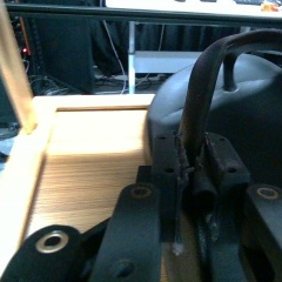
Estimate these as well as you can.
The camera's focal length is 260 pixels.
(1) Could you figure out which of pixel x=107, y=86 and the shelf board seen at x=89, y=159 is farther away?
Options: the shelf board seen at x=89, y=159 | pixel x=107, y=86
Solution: pixel x=107, y=86
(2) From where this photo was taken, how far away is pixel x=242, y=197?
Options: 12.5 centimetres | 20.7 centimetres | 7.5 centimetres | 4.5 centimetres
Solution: 7.5 centimetres
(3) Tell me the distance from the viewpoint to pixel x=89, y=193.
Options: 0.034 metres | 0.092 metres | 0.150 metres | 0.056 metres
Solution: 0.150 metres
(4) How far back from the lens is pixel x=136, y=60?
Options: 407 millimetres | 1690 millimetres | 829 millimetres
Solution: 1690 millimetres
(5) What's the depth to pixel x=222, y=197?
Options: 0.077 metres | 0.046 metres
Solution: 0.077 metres
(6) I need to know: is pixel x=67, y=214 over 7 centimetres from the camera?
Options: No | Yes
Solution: Yes
